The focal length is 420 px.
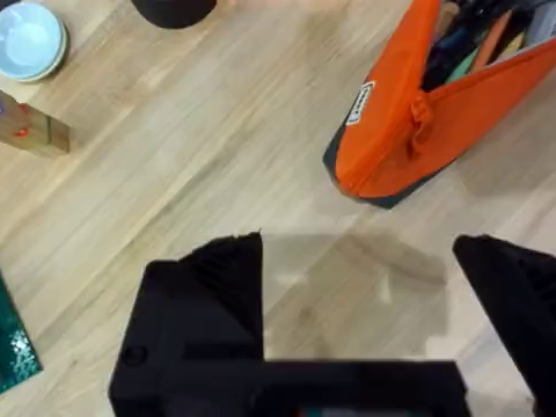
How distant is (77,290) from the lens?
1.283ft

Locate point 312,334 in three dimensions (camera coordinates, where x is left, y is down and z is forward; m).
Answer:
(-0.030, 0.110, 0.369)

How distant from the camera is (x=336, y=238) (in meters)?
0.38

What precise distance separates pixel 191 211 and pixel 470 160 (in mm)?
254

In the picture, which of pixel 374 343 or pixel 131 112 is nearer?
pixel 374 343

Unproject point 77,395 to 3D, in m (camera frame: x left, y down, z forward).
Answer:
(0.184, 0.172, 0.379)

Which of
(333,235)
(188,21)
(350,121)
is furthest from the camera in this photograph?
(188,21)

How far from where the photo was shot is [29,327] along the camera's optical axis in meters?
0.39

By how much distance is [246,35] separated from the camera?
1.341 ft

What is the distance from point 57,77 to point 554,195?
47.6 centimetres

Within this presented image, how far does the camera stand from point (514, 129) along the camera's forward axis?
37.7 centimetres

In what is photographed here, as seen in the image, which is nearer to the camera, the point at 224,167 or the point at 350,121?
the point at 350,121

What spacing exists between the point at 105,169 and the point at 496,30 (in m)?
0.37

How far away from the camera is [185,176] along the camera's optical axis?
396mm

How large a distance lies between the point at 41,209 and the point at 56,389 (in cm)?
17.0

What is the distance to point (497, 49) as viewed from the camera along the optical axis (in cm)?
36.2

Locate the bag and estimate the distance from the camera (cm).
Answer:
[404, 138], 30.4 cm

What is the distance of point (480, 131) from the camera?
33.1cm
